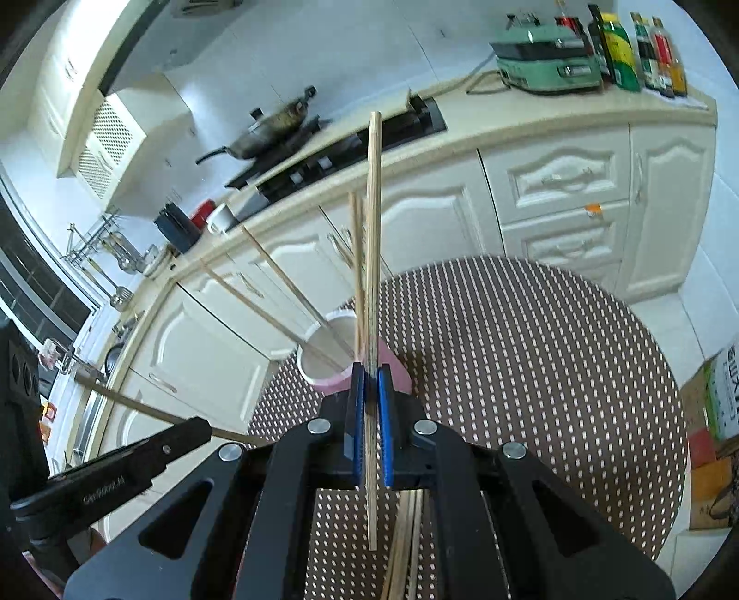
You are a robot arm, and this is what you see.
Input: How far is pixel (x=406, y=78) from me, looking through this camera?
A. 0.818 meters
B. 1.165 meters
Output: A
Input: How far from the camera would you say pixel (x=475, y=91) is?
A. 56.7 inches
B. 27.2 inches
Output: B
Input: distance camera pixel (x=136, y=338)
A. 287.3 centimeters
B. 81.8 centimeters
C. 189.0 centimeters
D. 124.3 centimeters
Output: B
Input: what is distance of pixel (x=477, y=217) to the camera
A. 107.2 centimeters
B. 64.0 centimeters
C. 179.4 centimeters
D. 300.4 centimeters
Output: B
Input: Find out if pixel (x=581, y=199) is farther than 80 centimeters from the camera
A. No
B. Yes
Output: A
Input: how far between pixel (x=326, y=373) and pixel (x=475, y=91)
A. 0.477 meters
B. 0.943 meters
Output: B
